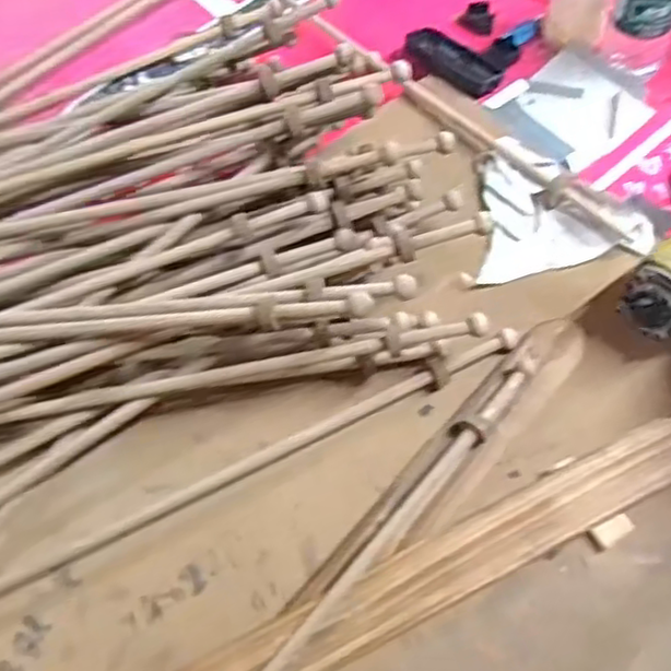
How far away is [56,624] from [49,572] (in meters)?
0.04

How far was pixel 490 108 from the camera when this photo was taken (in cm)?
72.4

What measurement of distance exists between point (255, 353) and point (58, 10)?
1.829 ft

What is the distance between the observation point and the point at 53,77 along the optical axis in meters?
0.80

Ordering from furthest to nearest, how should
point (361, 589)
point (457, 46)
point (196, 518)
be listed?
point (457, 46)
point (196, 518)
point (361, 589)

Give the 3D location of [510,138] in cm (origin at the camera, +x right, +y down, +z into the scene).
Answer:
(16.6, -18.6, 69.2)

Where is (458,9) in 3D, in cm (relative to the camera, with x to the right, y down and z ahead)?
(13.7, -36.2, 81.7)

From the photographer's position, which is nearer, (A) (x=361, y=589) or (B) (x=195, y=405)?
(A) (x=361, y=589)

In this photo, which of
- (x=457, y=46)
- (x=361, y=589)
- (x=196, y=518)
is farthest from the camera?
(x=457, y=46)

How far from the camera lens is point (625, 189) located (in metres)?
0.69

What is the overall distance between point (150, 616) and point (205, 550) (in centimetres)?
6.0

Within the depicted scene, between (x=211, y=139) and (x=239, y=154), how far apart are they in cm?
5.2

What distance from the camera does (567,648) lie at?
19.78 inches

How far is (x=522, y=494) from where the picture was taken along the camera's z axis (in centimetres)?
54.2

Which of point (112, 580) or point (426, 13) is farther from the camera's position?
point (426, 13)

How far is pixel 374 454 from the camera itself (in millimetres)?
572

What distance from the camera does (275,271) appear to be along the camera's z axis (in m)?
0.56

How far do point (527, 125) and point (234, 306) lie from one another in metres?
0.35

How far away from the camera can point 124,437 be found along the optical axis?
58.1 centimetres

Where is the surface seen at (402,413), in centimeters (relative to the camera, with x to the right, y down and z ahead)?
(5.5, 6.3, 59.0)

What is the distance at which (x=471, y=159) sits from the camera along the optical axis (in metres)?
0.70

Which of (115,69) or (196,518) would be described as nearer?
(196,518)

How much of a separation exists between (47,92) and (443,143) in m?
0.45
